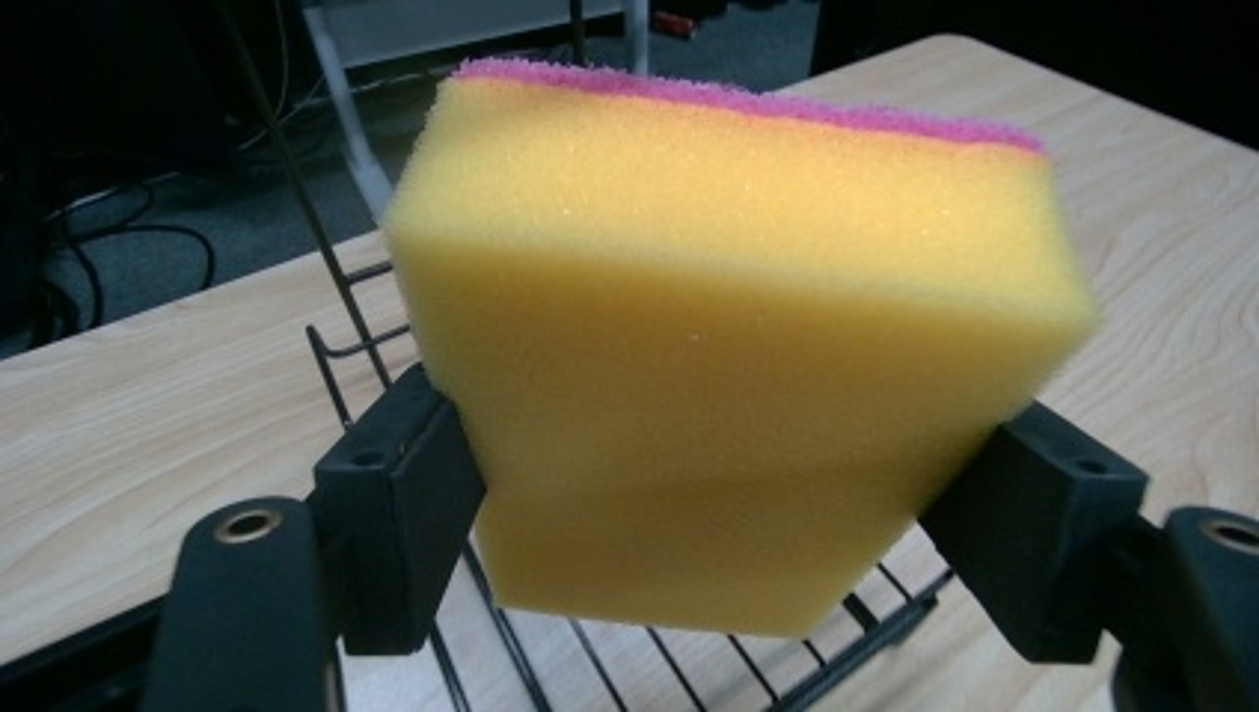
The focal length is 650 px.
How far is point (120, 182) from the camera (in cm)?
150.0
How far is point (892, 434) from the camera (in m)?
0.07
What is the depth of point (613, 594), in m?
0.12
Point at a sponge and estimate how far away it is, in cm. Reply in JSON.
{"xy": [746, 289], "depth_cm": 5.2}
